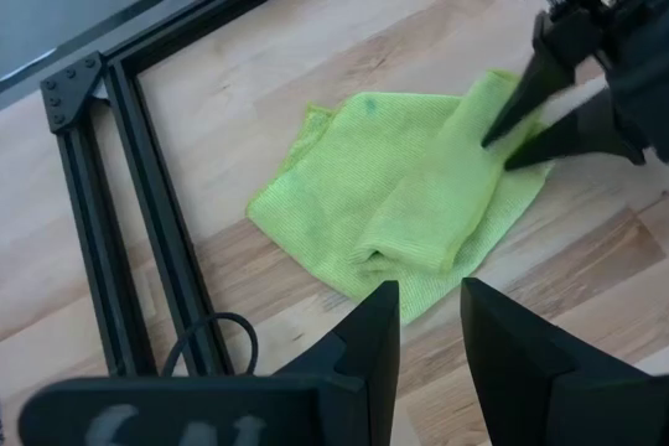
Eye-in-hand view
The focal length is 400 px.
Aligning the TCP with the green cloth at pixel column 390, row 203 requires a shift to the left.
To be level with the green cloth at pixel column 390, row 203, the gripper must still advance 151 millimeters.
